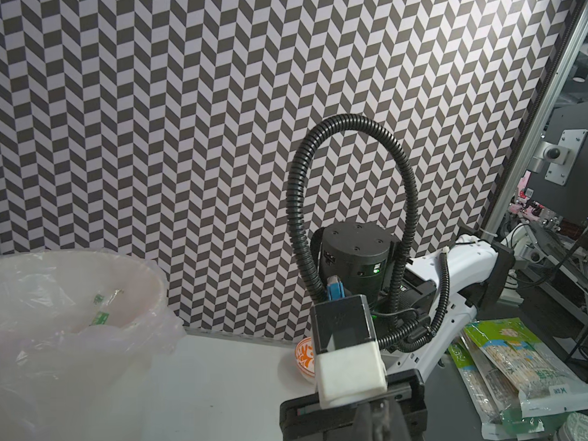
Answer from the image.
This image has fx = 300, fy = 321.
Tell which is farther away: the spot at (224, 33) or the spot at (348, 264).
The spot at (224, 33).

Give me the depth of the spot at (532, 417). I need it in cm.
50.3 centimeters.

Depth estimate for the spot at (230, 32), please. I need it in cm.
56.9 centimeters.

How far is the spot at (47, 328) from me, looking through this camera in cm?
44.6 centimeters.

